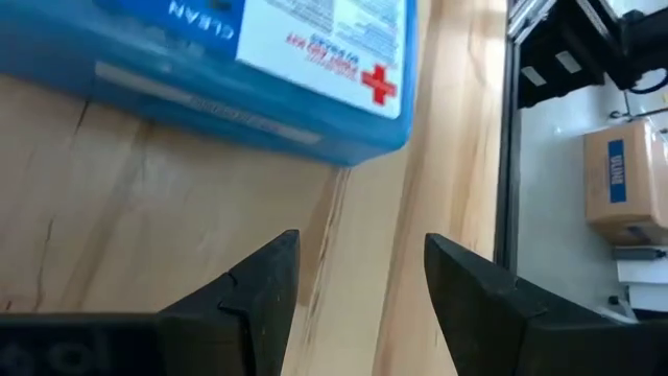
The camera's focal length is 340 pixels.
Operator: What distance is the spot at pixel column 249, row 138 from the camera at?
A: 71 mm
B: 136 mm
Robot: B
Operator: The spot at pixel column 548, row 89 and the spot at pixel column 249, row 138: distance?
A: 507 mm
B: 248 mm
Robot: A
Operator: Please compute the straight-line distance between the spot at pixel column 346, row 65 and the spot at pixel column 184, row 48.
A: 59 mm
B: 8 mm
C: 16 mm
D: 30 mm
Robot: A
